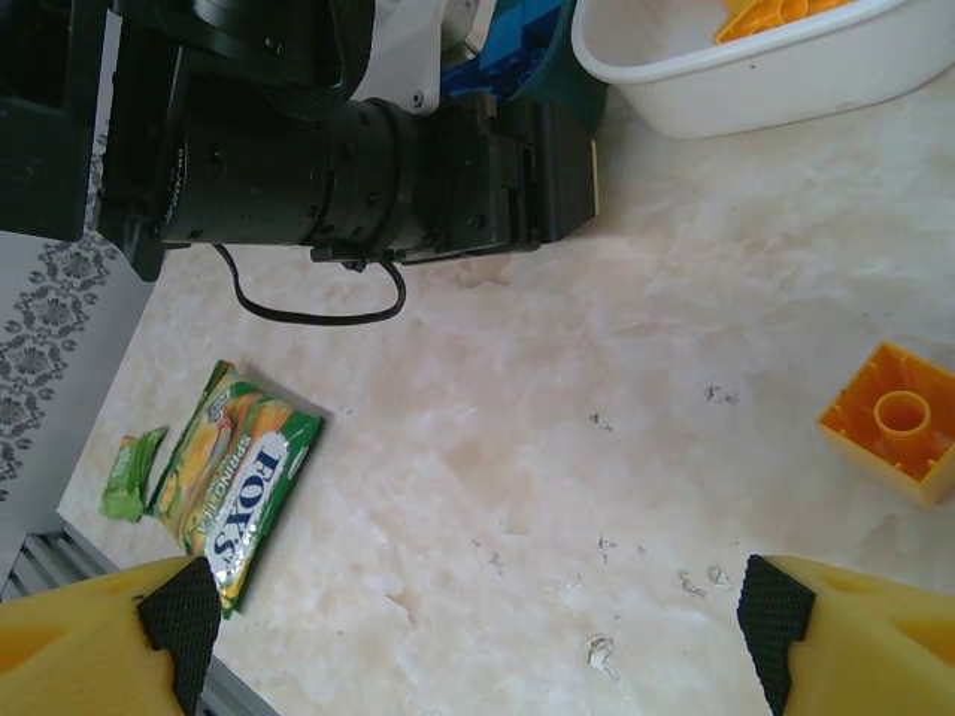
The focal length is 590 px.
horizontal and vertical fingertip correction for the white tub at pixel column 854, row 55 (centimeters; count right and up as positive):
13.6, 8.2
the white tub along-axis offset from fingertips (centimeters):
16.7
